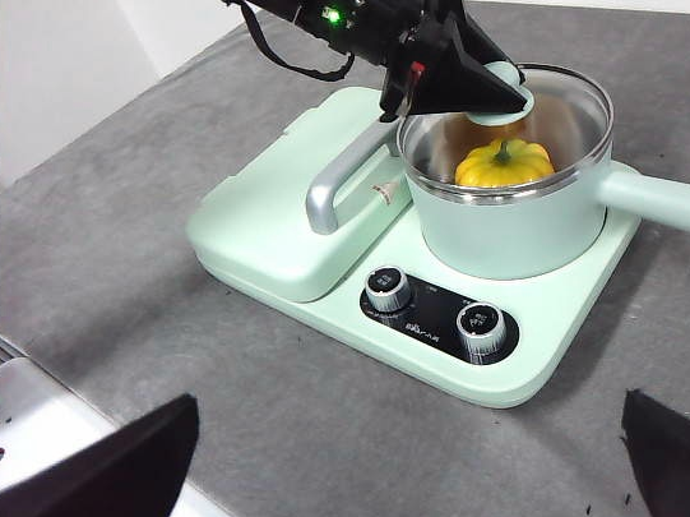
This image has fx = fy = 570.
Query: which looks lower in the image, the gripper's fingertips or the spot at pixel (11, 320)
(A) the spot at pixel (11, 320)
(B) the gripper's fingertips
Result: B
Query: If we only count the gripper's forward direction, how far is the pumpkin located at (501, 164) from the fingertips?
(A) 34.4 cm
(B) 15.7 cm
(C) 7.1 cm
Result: A
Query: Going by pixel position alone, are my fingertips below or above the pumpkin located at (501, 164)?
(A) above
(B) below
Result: B
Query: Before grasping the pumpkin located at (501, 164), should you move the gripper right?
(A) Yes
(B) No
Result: A
